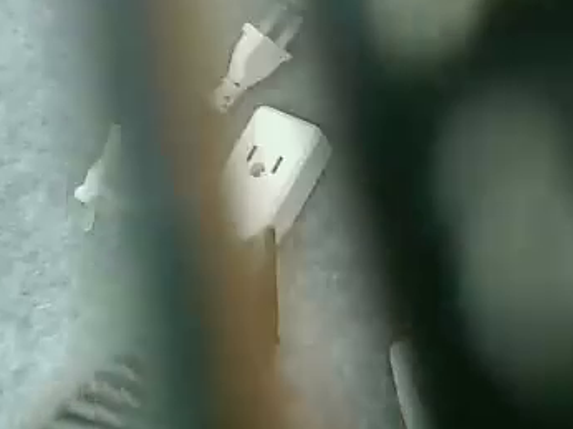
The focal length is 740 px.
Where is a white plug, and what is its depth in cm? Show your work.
Position in the image: (280, 156)
Opposite edges: (229, 155), (306, 197)
Apparent size = √((306 − 229)² + (197 − 155)²) = 88 px
Physical size ≈ 3.4 cm
Distance from the camera = focal length × physical size / apparent size = 740 × 3.4 / 88 = 28.6 cm
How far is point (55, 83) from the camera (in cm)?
36.0
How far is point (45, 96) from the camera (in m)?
0.36
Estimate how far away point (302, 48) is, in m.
0.31
